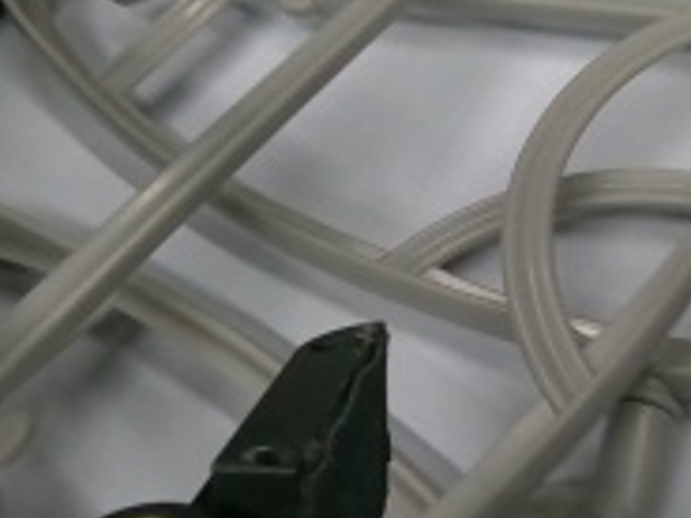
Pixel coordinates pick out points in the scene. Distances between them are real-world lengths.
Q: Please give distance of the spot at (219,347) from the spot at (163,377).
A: 0.5 in
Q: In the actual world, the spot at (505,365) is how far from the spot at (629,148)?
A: 2.4 in
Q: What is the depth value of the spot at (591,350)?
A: 5.4 in
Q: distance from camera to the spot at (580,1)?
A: 8.2 in
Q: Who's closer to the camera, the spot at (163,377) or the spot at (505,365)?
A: The spot at (505,365)
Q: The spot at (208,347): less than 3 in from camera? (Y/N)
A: N
